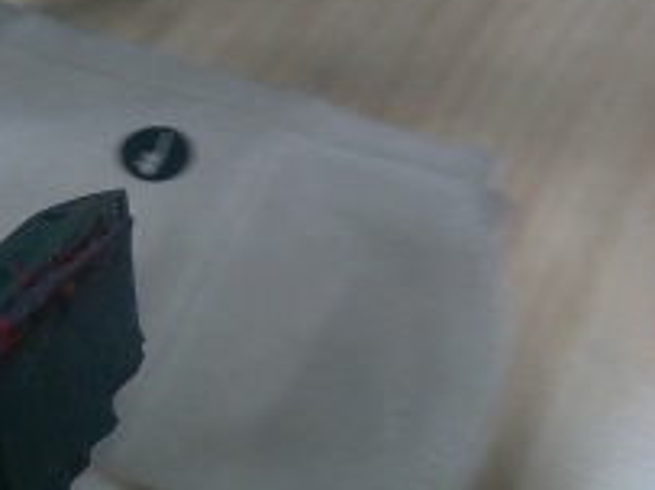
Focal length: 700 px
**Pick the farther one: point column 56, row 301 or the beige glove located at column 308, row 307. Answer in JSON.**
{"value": "beige glove located at column 308, row 307"}

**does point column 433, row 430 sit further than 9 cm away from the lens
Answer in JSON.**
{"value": true}

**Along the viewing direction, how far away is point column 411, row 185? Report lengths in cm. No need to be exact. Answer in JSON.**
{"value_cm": 17}

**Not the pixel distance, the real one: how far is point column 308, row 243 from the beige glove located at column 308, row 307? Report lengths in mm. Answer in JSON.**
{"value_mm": 17}

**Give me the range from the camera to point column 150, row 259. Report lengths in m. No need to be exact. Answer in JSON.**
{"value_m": 0.17}

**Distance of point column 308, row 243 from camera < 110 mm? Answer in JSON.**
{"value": false}

